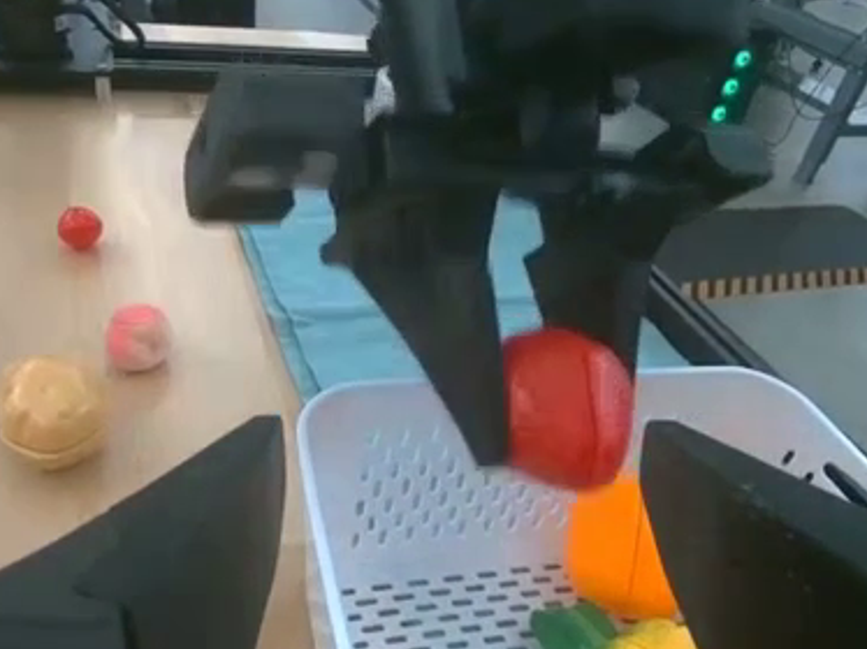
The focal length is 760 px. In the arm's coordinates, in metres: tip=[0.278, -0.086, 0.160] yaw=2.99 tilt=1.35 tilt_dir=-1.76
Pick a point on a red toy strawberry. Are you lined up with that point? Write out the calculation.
Red toy strawberry: pixel (569, 383)
Where the gripper would land if lowered vertically: below the picture
Error right in the picture: about 0.043 m
Error up in the picture: about 0.078 m
Picture right, in the arm's axes = (cos(yaw), sin(yaw)) = (cos(2.99), sin(2.99)) = (-0.989, 0.151)
Picture up, in the arm's axes = (-sin(yaw), cos(yaw)) = (-0.151, -0.989)
Move = error right * picture right + error up * picture up = 0.043 * (-0.989, 0.151) + 0.078 * (-0.151, -0.989) = (-0.054, -0.071) m
Target = tip + move = (0.278, -0.086) + (-0.054, -0.071) = (0.224, -0.157) m
Distance to move = sqrt((-0.054)^2 + (-0.071)^2) = 0.089 m
Lined up (within 0.02 m)? 0.089 >= 0.02, so no
